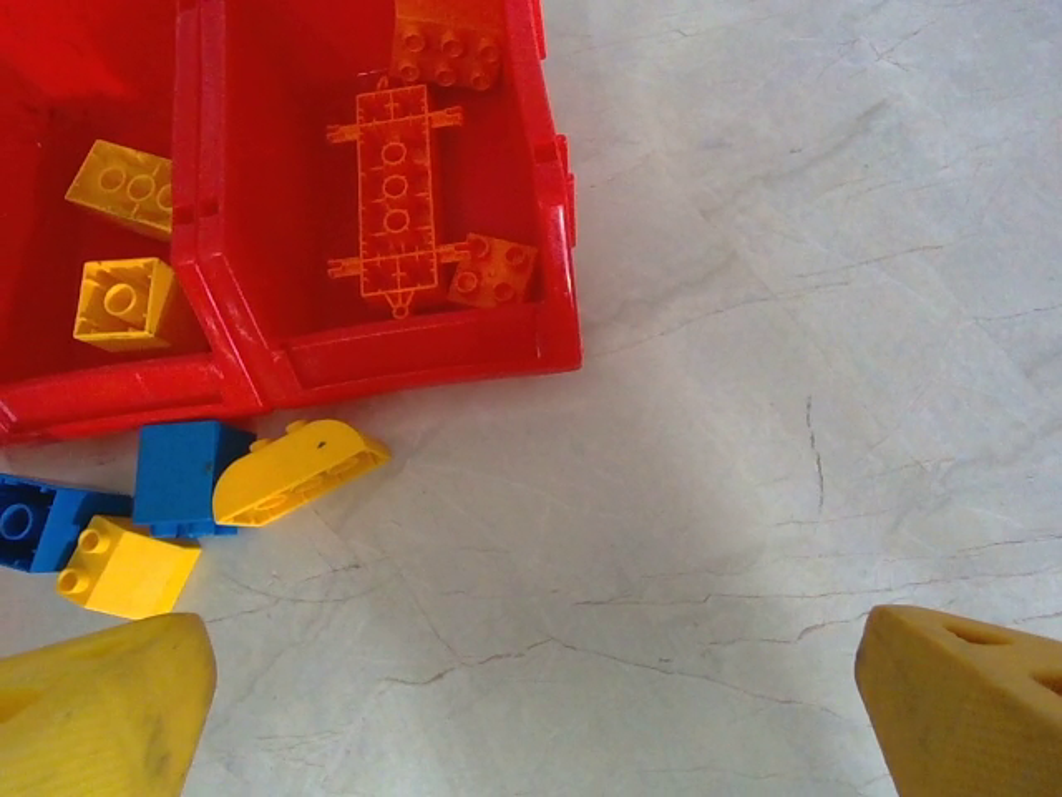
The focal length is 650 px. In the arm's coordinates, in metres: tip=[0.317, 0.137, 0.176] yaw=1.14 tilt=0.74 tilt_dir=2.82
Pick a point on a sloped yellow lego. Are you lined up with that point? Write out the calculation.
Sloped yellow lego: pixel (289, 472)
Going straight down, the gripper lands at: (578, 607)
Error right in the image ≈ -0.104 m
Error up in the image ≈ 0.050 m
Image right, in the arm's axes = (cos(yaw), sin(yaw)) = (cos(1.14), sin(1.14)) = (0.418, 0.909)
Image up, in the arm's axes = (-sin(yaw), cos(yaw)) = (-0.909, 0.418)
Move = error right × image right + error up × image up = -0.104 × (0.418, 0.909) + 0.050 × (-0.909, 0.418) = (-0.089, -0.074) m
New position = tip + move = (0.317, 0.137) + (-0.089, -0.074) = (0.228, 0.063) m
Distance to move = √((-0.089)² + (-0.074)²) = 0.116 m
Lined up (within 0.02 m)? 0.116 ≥ 0.02, so no
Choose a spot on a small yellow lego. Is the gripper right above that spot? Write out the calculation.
Small yellow lego: pixel (123, 183)
Going straight down, the gripper lands at: (578, 607)
Error right in the image ≈ -0.194 m
Error up in the image ≈ 0.182 m
Image right, in the arm's axes = (cos(yaw), sin(yaw)) = (cos(1.14), sin(1.14)) = (0.418, 0.909)
Image up, in the arm's axes = (-sin(yaw), cos(yaw)) = (-0.909, 0.418)
Move = error right × image right + error up × image up = -0.194 × (0.418, 0.909) + 0.182 × (-0.909, 0.418) = (-0.247, -0.100) m
New position = tip + move = (0.317, 0.137) + (-0.247, -0.100) = (0.070, 0.037) m
Distance to move = √((-0.247)² + (-0.100)²) = 0.266 m
Lined up (within 0.02 m)? 0.266 ≥ 0.02, so no
